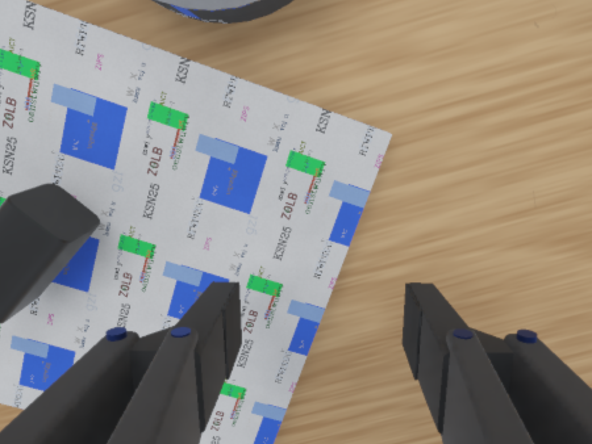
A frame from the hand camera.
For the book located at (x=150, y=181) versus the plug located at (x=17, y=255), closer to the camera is the plug.
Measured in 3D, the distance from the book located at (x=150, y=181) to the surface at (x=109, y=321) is 60 millimeters.
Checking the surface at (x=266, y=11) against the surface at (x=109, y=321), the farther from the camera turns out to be the surface at (x=109, y=321).
